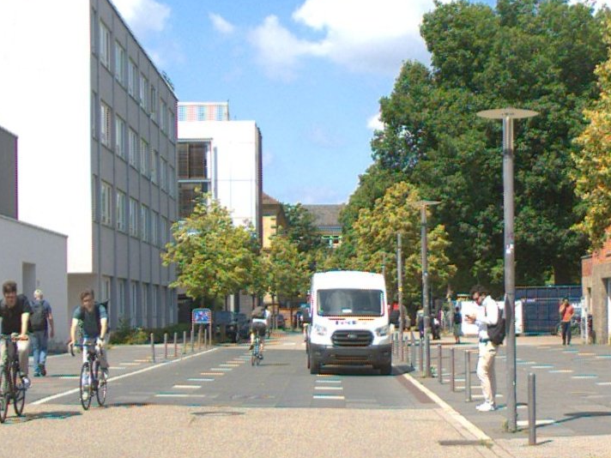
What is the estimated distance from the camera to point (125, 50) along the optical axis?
73777 millimetres

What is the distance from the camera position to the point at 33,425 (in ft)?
57.3

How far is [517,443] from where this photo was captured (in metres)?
15.4

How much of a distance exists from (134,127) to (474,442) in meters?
62.6

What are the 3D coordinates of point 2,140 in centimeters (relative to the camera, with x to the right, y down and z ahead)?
(-1155, -322, 5313)

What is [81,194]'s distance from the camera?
62.2 m

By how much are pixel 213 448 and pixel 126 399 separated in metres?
7.63

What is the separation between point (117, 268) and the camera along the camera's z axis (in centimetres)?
6857

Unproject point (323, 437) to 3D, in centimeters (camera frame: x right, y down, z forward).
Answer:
(20, 231, 1596)

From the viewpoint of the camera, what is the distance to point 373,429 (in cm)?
1721

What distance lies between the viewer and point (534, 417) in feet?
61.1

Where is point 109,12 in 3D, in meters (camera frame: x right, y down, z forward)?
(-9.52, -10.00, 67.97)

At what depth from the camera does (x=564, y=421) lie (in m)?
17.8

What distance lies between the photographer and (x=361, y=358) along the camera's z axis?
32.9 m

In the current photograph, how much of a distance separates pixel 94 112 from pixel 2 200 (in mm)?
12155
